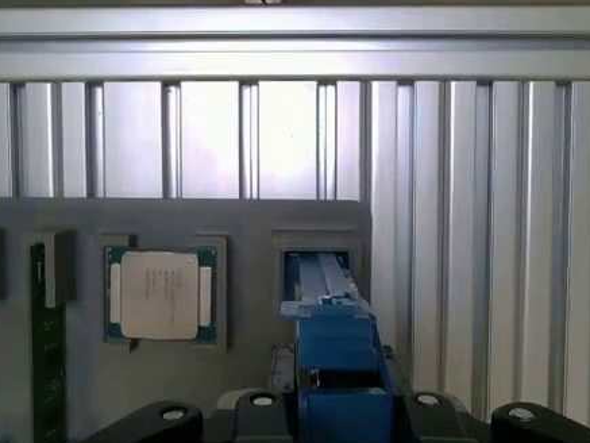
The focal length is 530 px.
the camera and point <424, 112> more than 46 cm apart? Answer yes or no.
no
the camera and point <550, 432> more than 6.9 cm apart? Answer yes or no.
yes
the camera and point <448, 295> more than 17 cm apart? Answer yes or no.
yes
